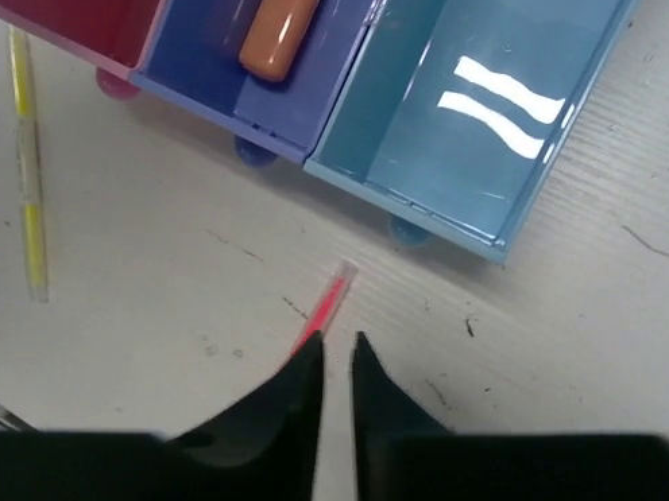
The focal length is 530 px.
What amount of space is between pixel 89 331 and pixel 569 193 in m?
0.260

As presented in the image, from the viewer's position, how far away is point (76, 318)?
300 millimetres

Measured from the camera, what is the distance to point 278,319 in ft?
0.876

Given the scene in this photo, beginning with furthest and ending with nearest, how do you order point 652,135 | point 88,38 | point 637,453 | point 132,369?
point 132,369
point 88,38
point 652,135
point 637,453

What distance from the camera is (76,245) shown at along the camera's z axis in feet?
0.980

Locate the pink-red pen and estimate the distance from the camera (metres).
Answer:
(329, 303), 0.259 metres

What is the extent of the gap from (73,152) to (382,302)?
18.8 centimetres

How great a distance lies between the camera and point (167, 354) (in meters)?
0.285

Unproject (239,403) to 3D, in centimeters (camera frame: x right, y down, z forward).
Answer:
(-1.7, 2.8, 9.5)

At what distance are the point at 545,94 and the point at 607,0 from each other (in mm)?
44

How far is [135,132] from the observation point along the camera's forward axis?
0.939ft

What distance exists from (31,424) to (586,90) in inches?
13.14

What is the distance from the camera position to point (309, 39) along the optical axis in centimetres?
25.5

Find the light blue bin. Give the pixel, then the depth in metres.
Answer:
[470,103], 0.236 metres

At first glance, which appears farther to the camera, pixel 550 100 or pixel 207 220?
pixel 207 220

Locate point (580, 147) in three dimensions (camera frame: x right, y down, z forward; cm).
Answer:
(10.7, -4.5, 22.7)

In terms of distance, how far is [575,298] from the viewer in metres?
0.228

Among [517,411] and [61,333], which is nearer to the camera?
[517,411]

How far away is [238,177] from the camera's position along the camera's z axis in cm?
27.1
